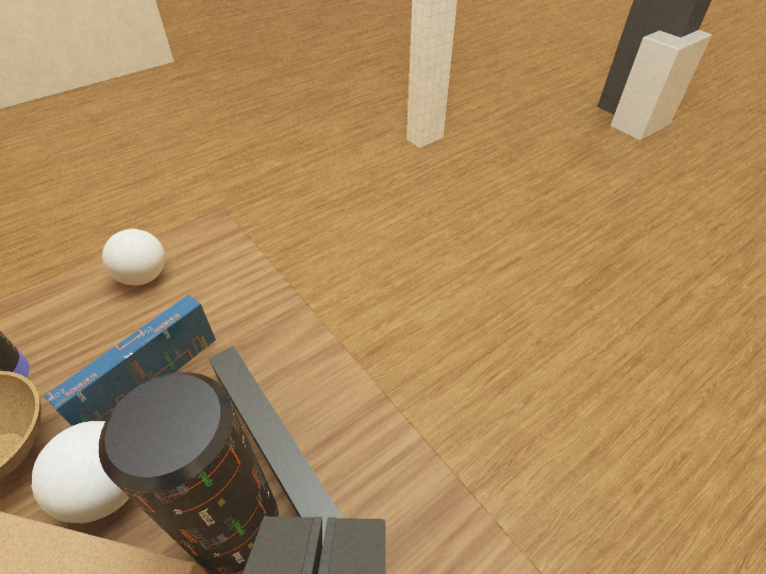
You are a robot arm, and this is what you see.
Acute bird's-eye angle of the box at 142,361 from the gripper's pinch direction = 52°
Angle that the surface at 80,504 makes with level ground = 65°
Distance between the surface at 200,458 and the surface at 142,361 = 18 cm
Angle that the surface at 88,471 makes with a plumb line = 54°
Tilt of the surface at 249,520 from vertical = 0°
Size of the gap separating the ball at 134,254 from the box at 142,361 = 7 cm
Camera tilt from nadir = 42°
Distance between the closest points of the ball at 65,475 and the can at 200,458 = 3 cm
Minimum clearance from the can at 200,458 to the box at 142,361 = 9 cm
